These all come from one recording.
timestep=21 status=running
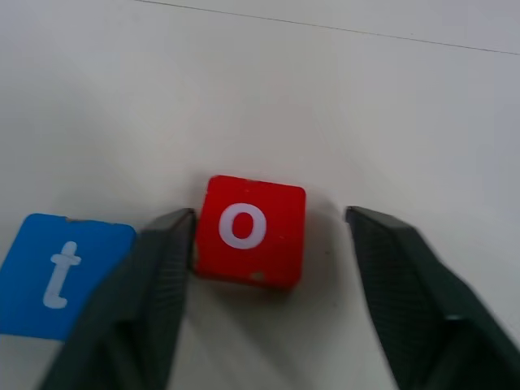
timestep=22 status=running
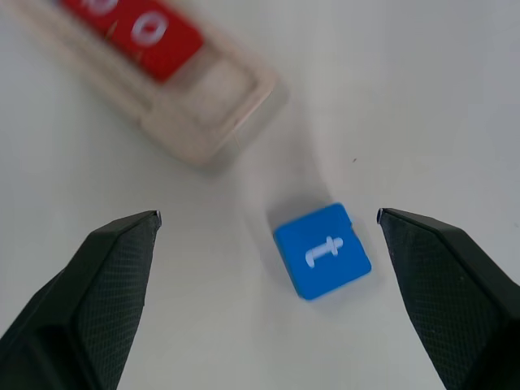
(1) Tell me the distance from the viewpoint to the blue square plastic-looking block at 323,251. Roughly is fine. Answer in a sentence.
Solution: The camera is separated from the blue square plastic-looking block at 323,251 by 13 cm.
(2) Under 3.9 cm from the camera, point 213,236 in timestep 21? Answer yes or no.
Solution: No
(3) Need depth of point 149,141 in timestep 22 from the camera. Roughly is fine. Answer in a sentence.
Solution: The estimated depth of point 149,141 in timestep 22 from the camera is 14 cm.
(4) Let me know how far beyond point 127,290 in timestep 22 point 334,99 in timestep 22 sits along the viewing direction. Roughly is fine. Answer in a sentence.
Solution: Measured from the camera, point 334,99 in timestep 22 sits behind point 127,290 in timestep 22 by 8 cm.
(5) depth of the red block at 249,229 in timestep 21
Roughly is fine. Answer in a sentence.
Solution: In camera coordinates, the red block at 249,229 in timestep 21 has a depth of 9 cm.
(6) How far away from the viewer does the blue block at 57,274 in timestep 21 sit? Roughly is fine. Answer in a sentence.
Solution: From the look of it, the blue block at 57,274 in timestep 21 is 8 cm from the camera.
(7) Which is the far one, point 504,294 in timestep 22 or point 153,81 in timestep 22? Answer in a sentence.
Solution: From the camera's viewpoint, the farther of point 504,294 in timestep 22 and point 153,81 in timestep 22 is point 153,81 in timestep 22.
